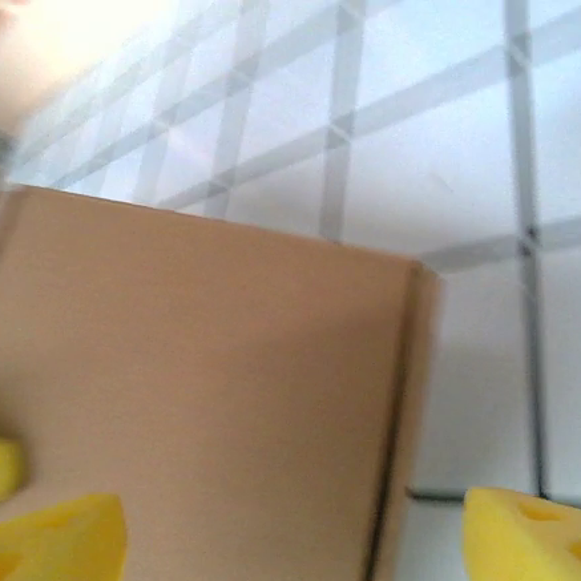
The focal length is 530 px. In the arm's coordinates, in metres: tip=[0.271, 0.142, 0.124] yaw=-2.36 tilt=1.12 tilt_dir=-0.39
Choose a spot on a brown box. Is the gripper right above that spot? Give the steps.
Brown box: at (220, 372)
Going straight down, the gripper lands at: (515, 560)
Offset right in the picture ≈ -0.052 m
Offset up in the picture ≈ 0.053 m
Picture right, in the arm's axes = (cos(yaw), sin(yaw)) = (cos(-2.36), sin(-2.36)) = (-0.710, -0.704)
Picture up, in the arm's axes = (-sin(yaw), cos(yaw)) = (0.704, -0.710)
Move = offset right × picture right + offset up × picture up = -0.052 × (-0.710, -0.704) + 0.053 × (0.704, -0.710) = (0.074, -0.001) m
Goal = tip + move = (0.271, 0.142) + (0.074, -0.001) = (0.345, 0.141) m
Distance to move = √(0.074² + (-0.001)²) = 0.074 m
Lined up (within 0.02 m)? 0.074 ≥ 0.02, so no
